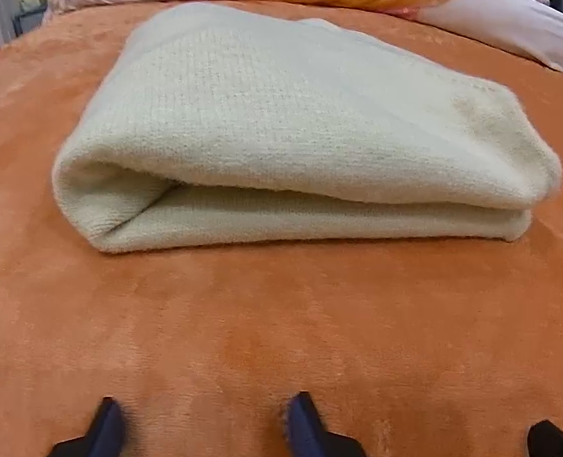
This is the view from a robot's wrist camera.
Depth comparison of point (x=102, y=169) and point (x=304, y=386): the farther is point (x=102, y=169).
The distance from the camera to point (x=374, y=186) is 16 centimeters.
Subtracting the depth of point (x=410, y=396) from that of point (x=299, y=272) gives 4 centimeters.
